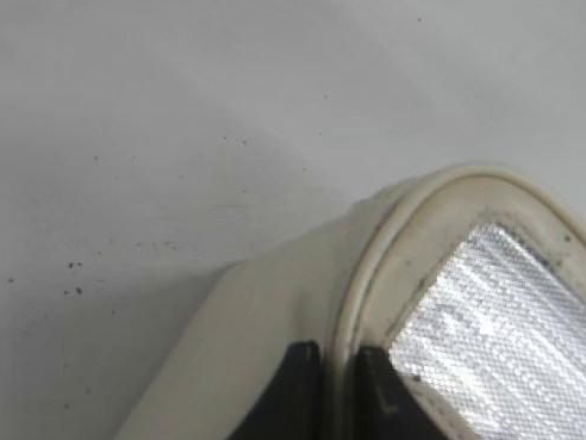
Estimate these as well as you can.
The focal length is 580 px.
How far is pixel [54, 235] from me, looking through this camera (centimetres)? No need to be exact. Tell me briefly.
Estimated at 24 centimeters.

How far off is pixel [149, 123] from whoever took this picture (centimetres)? No need to be exact. Tell me briefly.
That's 26 centimeters.

how about pixel [255, 420], is it farther than 10 centimeters from the camera
(Y/N)
N

Okay, pixel [521, 10] versus pixel [100, 103]: which one's closer to the camera? Tell me briefly.
The nearer one is pixel [100, 103].

Which is nearer in depth, pixel [577, 116] or pixel [55, 271]? Tell me briefly.
Pixel [55, 271], I think.

How far is pixel [149, 123] to pixel [55, 271] (centimetres)? No need to be exact. Tell me briefly.
Roughly 7 centimeters in a straight line.

